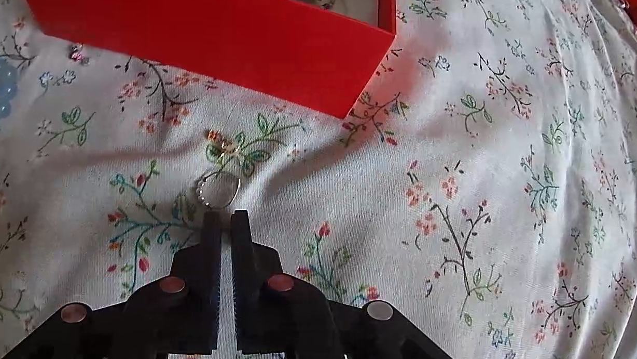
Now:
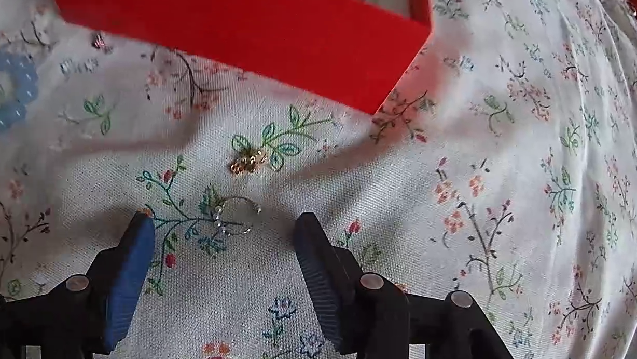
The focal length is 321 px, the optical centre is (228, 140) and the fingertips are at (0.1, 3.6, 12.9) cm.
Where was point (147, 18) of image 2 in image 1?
[120, 31]
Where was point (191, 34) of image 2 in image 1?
[163, 45]
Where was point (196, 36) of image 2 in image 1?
[168, 47]
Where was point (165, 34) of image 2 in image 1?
[139, 45]
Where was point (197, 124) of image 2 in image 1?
[168, 136]
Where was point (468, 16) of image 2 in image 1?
[446, 14]
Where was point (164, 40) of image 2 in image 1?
[138, 51]
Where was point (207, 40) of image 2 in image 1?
[178, 51]
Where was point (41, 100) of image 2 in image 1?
[21, 112]
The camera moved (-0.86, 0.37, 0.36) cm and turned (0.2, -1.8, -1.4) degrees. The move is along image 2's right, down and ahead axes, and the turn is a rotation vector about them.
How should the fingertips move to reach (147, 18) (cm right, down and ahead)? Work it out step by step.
In image 1: (120, 31)
Lens distortion: too large to triangulate
Depth ≈ 14.0 cm
Right of the camera ≈ -3.8 cm
Down from the camera ≈ -5.7 cm
From the fingertips = (right, down, depth) − fingertips = (-3.8, -5.7, 14.0) − (0.1, 3.6, 12.9) = (-3.9, -9.3, 1.1) cm
Between the fingers? no
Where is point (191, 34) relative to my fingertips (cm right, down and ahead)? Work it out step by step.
In image 1: (163, 45)
Lens distortion: too large to triangulate
Depth ≈ 14.0 cm
Right of the camera ≈ -1.7 cm
Down from the camera ≈ -4.9 cm
From the fingertips = (right, down, depth) − fingertips = (-1.7, -4.9, 14.0) − (0.1, 3.6, 12.9) = (-1.8, -8.5, 1.1) cm
Between the fingers? no
